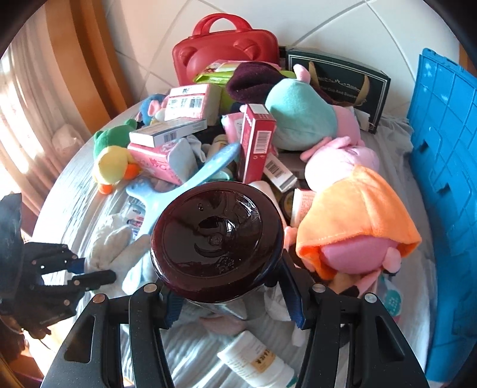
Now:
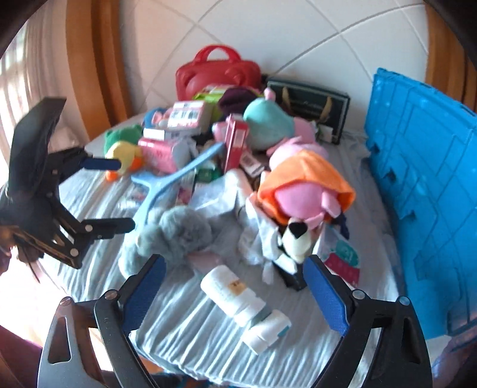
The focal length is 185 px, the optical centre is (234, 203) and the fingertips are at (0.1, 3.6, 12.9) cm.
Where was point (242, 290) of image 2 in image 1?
[267, 365]
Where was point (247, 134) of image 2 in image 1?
[273, 133]
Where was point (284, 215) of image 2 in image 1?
[329, 271]
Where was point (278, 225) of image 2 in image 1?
[319, 281]
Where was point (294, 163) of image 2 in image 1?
[351, 196]
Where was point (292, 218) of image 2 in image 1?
[340, 274]
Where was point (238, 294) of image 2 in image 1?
[262, 371]
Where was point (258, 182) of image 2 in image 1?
[288, 201]
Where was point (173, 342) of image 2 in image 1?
out of view
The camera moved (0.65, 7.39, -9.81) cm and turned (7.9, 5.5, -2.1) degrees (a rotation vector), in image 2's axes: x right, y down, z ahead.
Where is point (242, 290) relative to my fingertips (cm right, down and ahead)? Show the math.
In image 1: (267, 365)
Lens distortion: too large to triangulate
Depth ≈ 20.2 cm
Right of the camera ≈ 0.9 cm
Down from the camera ≈ 10.3 cm
Offset = (right, down, depth) − fingertips = (0.9, 10.3, 20.2) − (0.1, 3.6, 12.9) = (0.8, 6.7, 7.3) cm
Is that point where the fingertips would close? no
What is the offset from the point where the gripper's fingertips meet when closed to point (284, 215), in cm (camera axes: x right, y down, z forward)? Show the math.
In image 1: (329, 271)
Lens distortion: too large to triangulate
Depth ≈ 25.3 cm
Right of the camera ≈ 7.0 cm
Down from the camera ≈ 1.6 cm
Offset = (right, down, depth) − fingertips = (7.0, 1.6, 25.3) − (0.1, 3.6, 12.9) = (6.9, -2.0, 12.4) cm
Is that point where the fingertips would close? no
